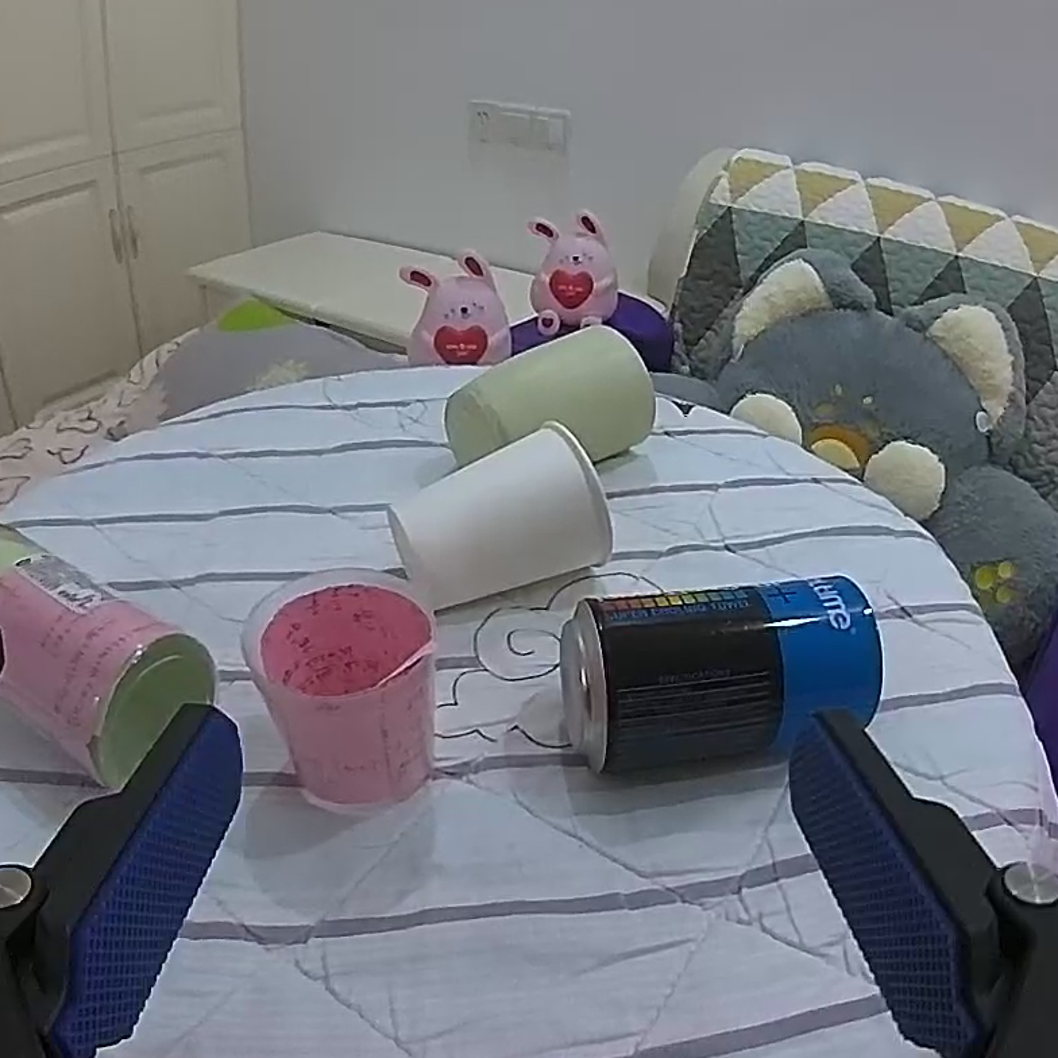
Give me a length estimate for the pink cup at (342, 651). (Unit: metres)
0.084 m.
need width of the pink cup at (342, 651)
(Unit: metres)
0.056 m.
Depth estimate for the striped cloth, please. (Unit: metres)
0.206 m.
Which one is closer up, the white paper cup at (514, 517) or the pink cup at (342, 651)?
The pink cup.
